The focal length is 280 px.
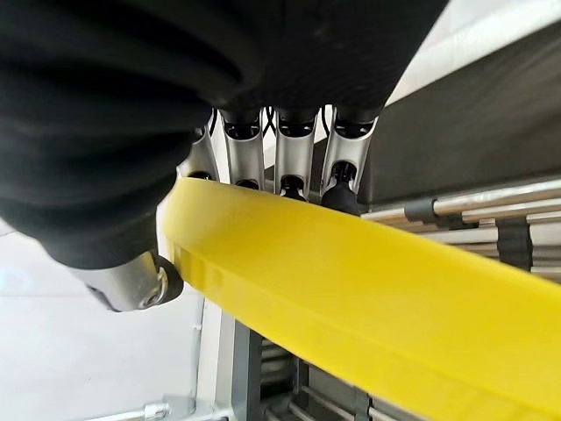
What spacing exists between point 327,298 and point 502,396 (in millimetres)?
43

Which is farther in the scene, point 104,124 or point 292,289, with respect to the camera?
point 292,289

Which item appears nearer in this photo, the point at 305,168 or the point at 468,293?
the point at 468,293

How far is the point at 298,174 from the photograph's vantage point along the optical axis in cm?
15.2

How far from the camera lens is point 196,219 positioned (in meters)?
0.107

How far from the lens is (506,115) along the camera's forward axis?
0.136m

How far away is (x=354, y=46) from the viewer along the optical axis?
62mm

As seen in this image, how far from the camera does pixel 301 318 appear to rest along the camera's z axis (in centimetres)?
8.3

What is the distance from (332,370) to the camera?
0.275ft

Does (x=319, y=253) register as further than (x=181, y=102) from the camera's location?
Yes

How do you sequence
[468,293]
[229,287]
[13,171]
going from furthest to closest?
[229,287], [468,293], [13,171]

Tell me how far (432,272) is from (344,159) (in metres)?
0.074

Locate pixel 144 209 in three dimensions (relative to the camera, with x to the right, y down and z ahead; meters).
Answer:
(-0.028, -0.004, 0.062)

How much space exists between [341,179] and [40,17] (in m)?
0.115

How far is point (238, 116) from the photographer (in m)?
0.116

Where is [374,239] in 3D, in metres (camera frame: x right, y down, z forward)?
(0.028, 0.004, 0.072)

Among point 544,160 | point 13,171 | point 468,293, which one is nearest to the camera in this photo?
point 13,171

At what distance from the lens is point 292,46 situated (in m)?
0.061

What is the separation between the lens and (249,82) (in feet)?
0.218

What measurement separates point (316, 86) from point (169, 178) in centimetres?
4.6

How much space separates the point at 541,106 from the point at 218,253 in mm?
156

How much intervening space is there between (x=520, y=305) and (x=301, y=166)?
4.23 inches

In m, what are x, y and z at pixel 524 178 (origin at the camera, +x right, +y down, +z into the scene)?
(0.141, -0.026, 0.153)
